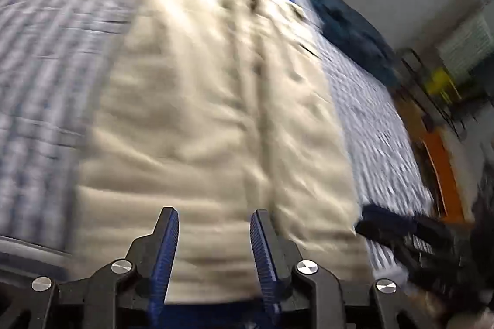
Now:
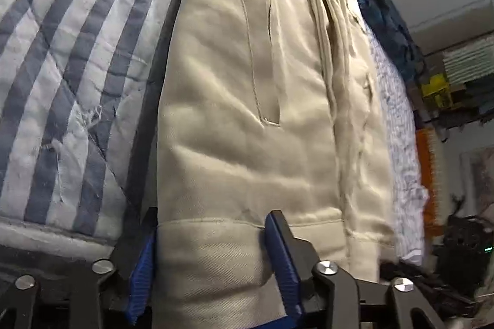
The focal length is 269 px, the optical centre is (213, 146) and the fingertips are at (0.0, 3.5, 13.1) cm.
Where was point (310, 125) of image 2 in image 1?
[217, 155]
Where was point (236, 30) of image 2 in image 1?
[137, 97]
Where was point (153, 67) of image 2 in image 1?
[82, 137]
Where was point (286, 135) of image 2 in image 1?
[183, 167]
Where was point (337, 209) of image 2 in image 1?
[246, 223]
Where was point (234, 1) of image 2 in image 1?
[135, 74]
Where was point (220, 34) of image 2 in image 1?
[123, 103]
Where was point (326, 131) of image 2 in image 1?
[235, 158]
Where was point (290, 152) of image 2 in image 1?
[185, 179]
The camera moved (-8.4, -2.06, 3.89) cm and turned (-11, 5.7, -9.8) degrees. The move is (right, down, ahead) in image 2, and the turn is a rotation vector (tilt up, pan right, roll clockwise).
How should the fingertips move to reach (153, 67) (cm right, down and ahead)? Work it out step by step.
Same point in image 1: (82, 137)
Lens distortion: too large to triangulate
Depth ≈ 13.8 cm
Right of the camera ≈ -3.2 cm
Down from the camera ≈ -4.2 cm
From the fingertips = (right, down, depth) − fingertips = (-3.2, -4.2, 13.8) − (0.0, 3.5, 13.1) = (-3.2, -7.7, 0.7) cm
Between the fingers? no
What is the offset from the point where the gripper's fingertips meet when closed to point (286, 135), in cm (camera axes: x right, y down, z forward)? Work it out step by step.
Same point in image 1: (183, 167)
Lens distortion: small
Corrected for the turn = (183, 167) rotated by (11, -5.7, 9.8) degrees = (157, 107)
Disparity in x = 157 − 286 = -129 px
Pixels from centre = 157 − 213 = -56 px
Depth = (focal length × move right − pixels from centre × move ahead) / disparity = (269 × (-8.4) − (-56) × 3.89) / (-129) = (-2259.6 − (-217.84)) / (-129) = -2041.76 / (-129) = 15.8 cm
Right of the camera = (x − centre x) × depth / focal length = (286 − 213) × 15.8 / 269 = 4.3 cm
Down from the camera = (y − centre y) × depth / focal length = (135 − 146) × 15.8 / 269 = -0.6 cm
From the fingertips = (right, down, depth) − fingertips = (4.3, -0.6, 15.8) − (0.0, 3.5, 13.1) = (4.3, -4.1, 2.7) cm
Between the fingers? no
